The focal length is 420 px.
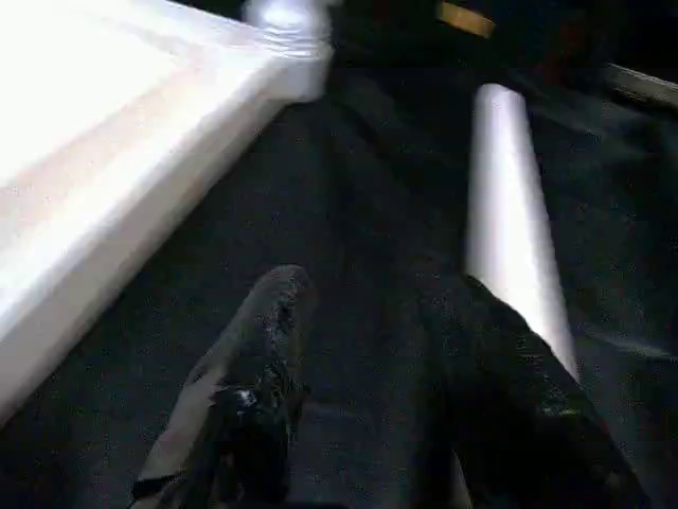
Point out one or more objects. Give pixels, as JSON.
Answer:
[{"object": "loose leg", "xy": [507, 212]}]

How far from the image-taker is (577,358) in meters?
0.202

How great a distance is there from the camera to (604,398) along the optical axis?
0.189 metres

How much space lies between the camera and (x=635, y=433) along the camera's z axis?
181mm

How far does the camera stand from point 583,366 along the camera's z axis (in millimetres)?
199

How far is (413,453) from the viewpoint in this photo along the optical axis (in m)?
0.165
